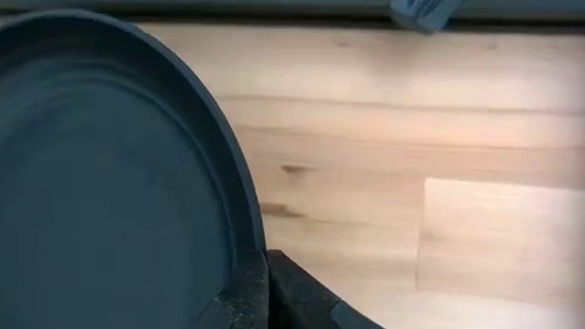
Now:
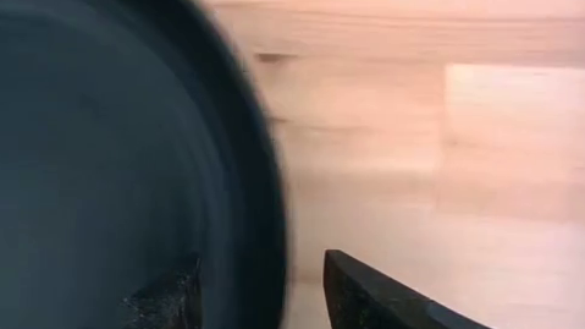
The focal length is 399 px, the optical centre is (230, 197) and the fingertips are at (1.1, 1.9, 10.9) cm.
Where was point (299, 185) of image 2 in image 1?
[312, 264]
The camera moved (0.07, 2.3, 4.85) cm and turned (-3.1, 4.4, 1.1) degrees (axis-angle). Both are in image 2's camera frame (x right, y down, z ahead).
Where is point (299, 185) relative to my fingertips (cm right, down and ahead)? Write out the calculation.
Match in image 1: (312, 264)
Lens distortion: small
Without the rotation = (312, 264) rotated by (3.1, -4.4, -1.1) degrees = (281, 240)
Disparity in y = 240 - 185 = 55 px
Pixels from centre = 240 - 197 = 43 px
Depth = (focal length * move down - pixels from centre * move ahead) / disparity = (399 * 2.3 - 43 * 4.85) / 55 = (917.7 - 208.55) / 55 = 709.15 / 55 = 12.9 cm
Right of the camera = (x - centre x) * depth / focal length = (299 - 230) * 12.9 / 399 = 2.2 cm
Down from the camera = (y - centre y) * depth / focal length = (185 - 197) * 12.9 / 399 = -0.4 cm
Offset = (right, down, depth) - fingertips = (2.2, -0.4, 12.9) - (1.1, 1.9, 10.9) = (1.1, -2.3, 2.0) cm
Between the fingers? no
